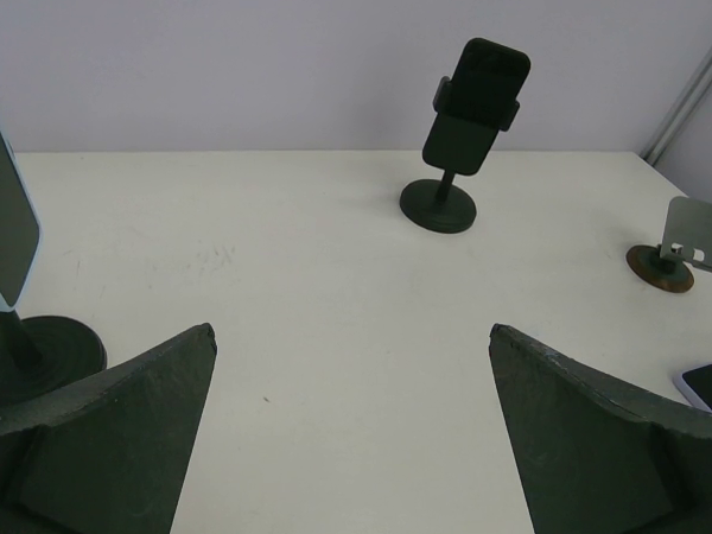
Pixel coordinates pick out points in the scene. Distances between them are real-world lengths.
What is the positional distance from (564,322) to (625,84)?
1.718ft

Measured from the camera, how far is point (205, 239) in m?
0.56

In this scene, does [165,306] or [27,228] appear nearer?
[27,228]

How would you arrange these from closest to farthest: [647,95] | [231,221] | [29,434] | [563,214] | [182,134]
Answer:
[29,434] → [231,221] → [182,134] → [563,214] → [647,95]

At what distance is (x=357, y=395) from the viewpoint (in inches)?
17.44

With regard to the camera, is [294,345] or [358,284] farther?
[358,284]

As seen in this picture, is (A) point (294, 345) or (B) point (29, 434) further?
(A) point (294, 345)

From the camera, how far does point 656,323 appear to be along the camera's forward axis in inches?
22.99

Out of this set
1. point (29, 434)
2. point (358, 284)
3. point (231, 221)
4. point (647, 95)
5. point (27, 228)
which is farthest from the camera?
point (647, 95)

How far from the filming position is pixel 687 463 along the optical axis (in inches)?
2.34

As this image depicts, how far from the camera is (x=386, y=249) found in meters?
0.60

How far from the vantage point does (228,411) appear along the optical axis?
0.41 meters

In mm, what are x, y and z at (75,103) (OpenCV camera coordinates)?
(-368, -213, 611)

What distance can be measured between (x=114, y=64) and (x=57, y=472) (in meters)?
0.65

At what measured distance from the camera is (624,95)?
84.3cm

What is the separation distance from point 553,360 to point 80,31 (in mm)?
658

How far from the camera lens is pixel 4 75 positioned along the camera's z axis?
0.57m

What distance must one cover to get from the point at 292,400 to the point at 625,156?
849 mm

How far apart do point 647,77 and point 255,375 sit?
0.85 meters

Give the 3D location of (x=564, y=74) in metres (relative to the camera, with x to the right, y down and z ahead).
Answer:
(0.346, -0.320, 0.778)

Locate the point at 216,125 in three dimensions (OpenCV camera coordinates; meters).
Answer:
(-0.203, -0.206, 0.683)

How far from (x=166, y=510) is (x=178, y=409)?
0.94 inches

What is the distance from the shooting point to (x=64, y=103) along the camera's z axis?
607 mm
